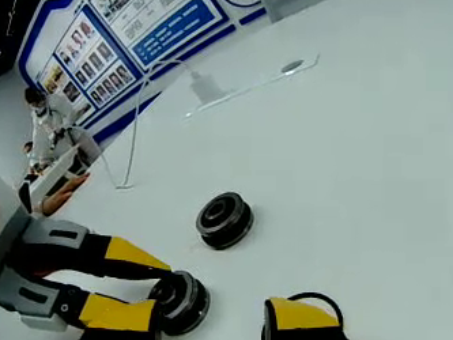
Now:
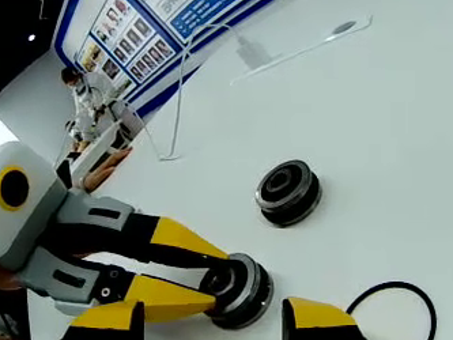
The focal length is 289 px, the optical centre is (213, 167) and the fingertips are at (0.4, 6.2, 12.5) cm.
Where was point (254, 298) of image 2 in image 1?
[192, 307]
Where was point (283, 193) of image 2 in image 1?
[219, 220]
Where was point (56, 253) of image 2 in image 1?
[21, 272]
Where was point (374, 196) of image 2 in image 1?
[298, 222]
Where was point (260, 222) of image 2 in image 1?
[199, 245]
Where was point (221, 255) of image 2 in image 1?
[165, 267]
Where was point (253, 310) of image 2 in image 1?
[191, 319]
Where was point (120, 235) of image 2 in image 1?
[78, 253]
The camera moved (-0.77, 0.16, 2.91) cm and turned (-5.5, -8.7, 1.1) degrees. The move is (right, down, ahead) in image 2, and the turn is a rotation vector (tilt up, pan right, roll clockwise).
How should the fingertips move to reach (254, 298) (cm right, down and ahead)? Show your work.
In image 1: (192, 307)
Lens distortion: too large to triangulate
Depth by eye ≈ 13.7 cm
Right of the camera ≈ 2.1 cm
Down from the camera ≈ 6.8 cm
From the fingertips = (right, down, depth) - fingertips = (2.1, 6.8, 13.7) - (0.4, 6.2, 12.5) = (1.7, 0.6, 1.2) cm
Would the fingertips close on that exact spot? maybe
